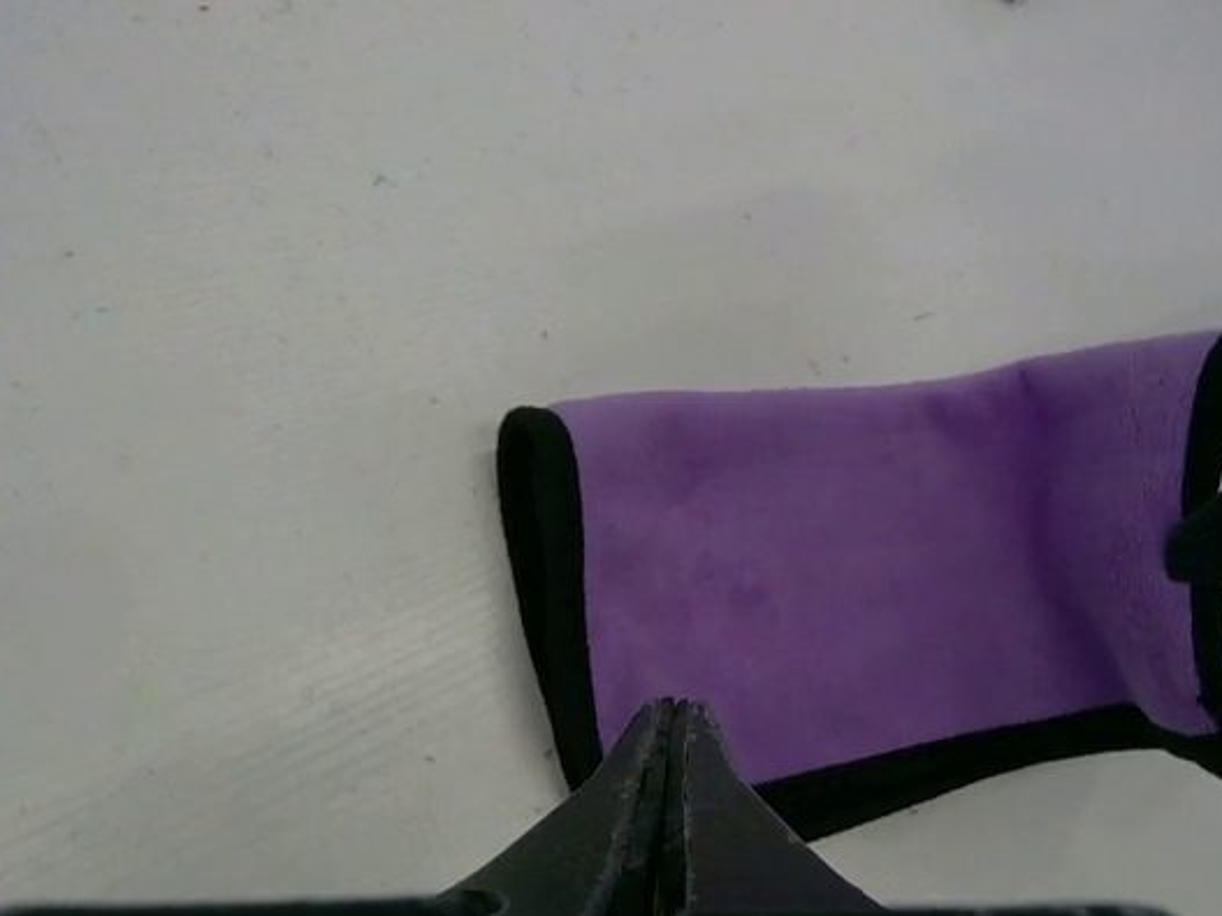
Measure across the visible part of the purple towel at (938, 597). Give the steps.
Real span ≈ 14.8 cm
Endpoints: (916, 383), (958, 784)
Apparent span = √((958 - 916)² + (784 - 383)²) = 403 px
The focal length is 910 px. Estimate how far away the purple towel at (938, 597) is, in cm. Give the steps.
Depth = focal length · real span / apparent span = 910 · 14.8 / 403 = 33.4 cm
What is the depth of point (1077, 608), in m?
0.315
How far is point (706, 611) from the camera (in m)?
0.283
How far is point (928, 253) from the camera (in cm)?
38.0
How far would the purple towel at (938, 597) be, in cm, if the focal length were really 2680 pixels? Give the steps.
Depth = focal length · real span / apparent span = 2680 · 14.8 / 403 = 98.4 cm
